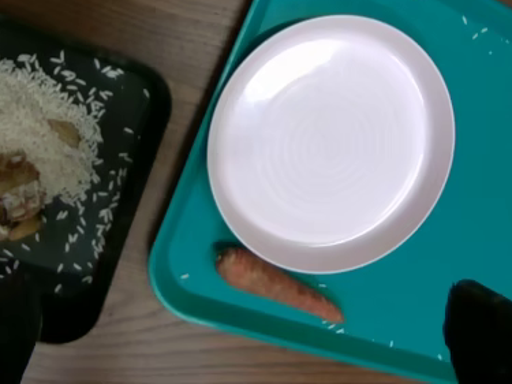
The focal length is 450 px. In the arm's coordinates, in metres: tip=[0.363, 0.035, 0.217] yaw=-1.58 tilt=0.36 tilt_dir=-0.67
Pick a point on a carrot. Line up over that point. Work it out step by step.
Carrot: at (247, 272)
Spot straight below the gripper: (171, 132)
Error right in the picture ≈ 0.051 m
Error up in the picture ≈ -0.097 m
Picture right, in the arm's axes = (cos(yaw), sin(yaw)) = (cos(-1.58), sin(-1.58)) = (-0.009, -1.000)
Picture up, in the arm's axes = (-sin(yaw), cos(yaw)) = (1.000, -0.009)
Move = error right * picture right + error up * picture up = 0.051 * (-0.009, -1.000) + (-0.097) * (1.000, -0.009) = (-0.097, -0.050) m
Target = tip + move = (0.363, 0.035) + (-0.097, -0.050) = (0.266, -0.015) m
Distance to move = sqrt((-0.097)^2 + (-0.050)^2) = 0.109 m
Lined up before moving (within 0.02 m)? 0.109 >= 0.02, so no
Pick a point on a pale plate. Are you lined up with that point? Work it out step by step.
Pale plate: at (332, 144)
Spot straight below the gripper: (171, 132)
Error right in the picture ≈ 0.118 m
Error up in the picture ≈ -0.010 m
Picture right, in the arm's axes = (cos(yaw), sin(yaw)) = (cos(-1.58), sin(-1.58)) = (-0.009, -1.000)
Picture up, in the arm's axes = (-sin(yaw), cos(yaw)) = (1.000, -0.009)
Move = error right * picture right + error up * picture up = 0.118 * (-0.009, -1.000) + (-0.010) * (1.000, -0.009) = (-0.011, -0.118) m
Target = tip + move = (0.363, 0.035) + (-0.011, -0.118) = (0.352, -0.083) m
Distance to move = sqrt((-0.011)^2 + (-0.118)^2) = 0.119 m
Lined up (within 0.02 m)? 0.119 >= 0.02, so no
